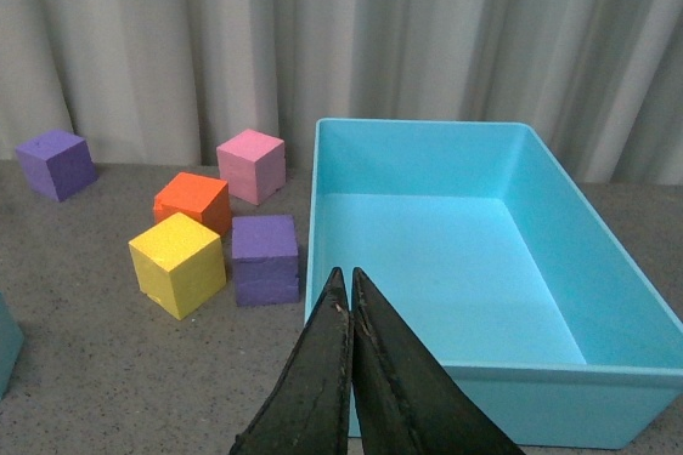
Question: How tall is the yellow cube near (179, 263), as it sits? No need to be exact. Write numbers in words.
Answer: sixty-eight millimetres

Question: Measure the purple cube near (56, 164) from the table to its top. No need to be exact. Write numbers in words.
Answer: sixty-two millimetres

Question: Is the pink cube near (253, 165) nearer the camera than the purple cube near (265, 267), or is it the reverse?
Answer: the purple cube

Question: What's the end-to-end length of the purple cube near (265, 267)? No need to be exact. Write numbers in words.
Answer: eighty-one millimetres

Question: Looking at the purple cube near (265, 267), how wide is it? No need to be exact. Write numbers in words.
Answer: fifty-seven millimetres

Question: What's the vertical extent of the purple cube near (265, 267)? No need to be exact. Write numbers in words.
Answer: sixty-five millimetres

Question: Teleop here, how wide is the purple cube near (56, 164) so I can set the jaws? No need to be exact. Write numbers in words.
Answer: eighty-six millimetres

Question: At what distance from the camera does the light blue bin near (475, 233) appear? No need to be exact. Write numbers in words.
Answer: five hundred forty-two millimetres

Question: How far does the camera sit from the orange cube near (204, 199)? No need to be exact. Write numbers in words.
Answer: four hundred ninety-four millimetres

